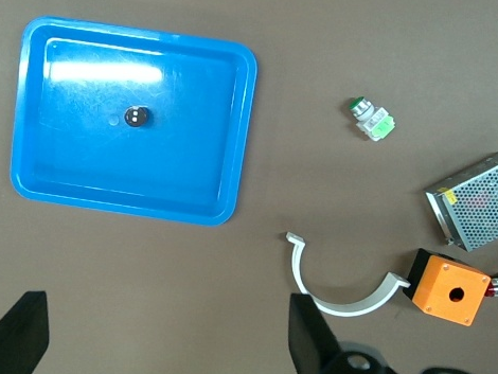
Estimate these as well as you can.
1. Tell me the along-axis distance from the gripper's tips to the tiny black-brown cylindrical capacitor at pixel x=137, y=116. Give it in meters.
Roughly 0.411 meters.
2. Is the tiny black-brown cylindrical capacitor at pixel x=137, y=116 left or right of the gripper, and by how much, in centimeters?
Close to 6.9 centimeters left.
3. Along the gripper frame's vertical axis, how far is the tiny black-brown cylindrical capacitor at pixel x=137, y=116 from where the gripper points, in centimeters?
You'd move 8.9 centimeters up.
